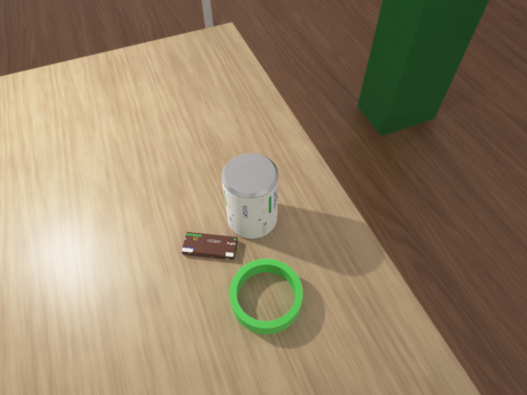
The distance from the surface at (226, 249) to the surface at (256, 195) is 4.2 inches.
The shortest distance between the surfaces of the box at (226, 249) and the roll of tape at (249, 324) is 1.0 inches.
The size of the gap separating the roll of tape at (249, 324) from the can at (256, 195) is 1.7 inches.
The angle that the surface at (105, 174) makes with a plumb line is 90°.
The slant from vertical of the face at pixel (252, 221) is 0°.
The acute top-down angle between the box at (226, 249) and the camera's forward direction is 82°.
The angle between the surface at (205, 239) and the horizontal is 0°.
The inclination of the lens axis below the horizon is 54°.
